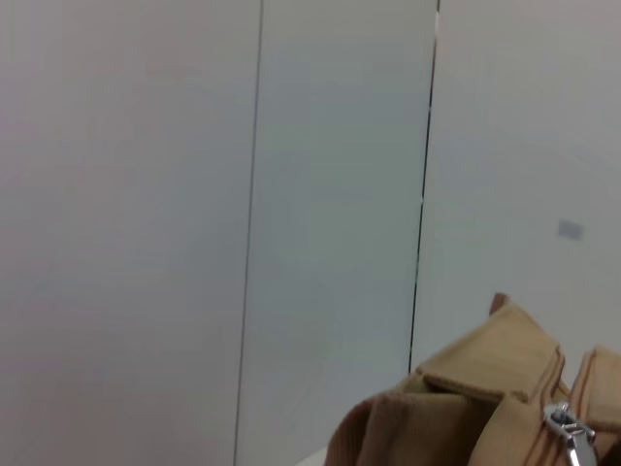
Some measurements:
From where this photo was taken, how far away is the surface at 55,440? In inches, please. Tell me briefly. Roughly 15.5 in.
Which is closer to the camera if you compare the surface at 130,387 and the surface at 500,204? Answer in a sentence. The surface at 130,387 is in front.
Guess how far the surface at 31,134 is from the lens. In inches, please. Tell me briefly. 14.4 in from the camera.
